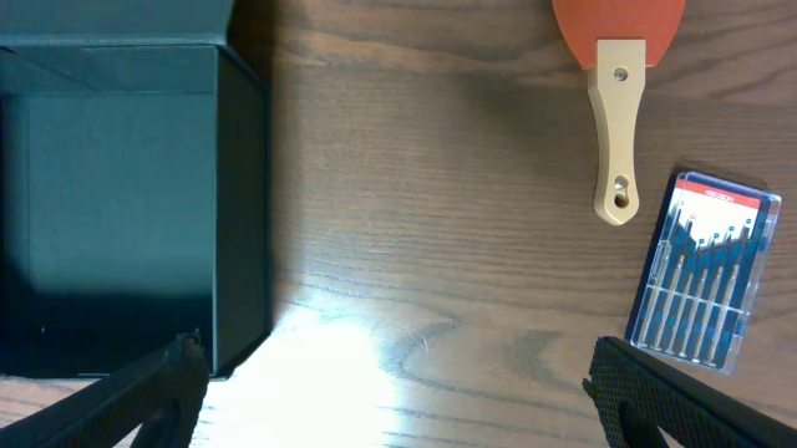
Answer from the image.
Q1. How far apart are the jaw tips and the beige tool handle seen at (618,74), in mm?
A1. 277

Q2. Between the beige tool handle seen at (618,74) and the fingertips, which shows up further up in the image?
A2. the beige tool handle seen at (618,74)

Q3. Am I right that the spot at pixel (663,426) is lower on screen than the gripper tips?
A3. yes

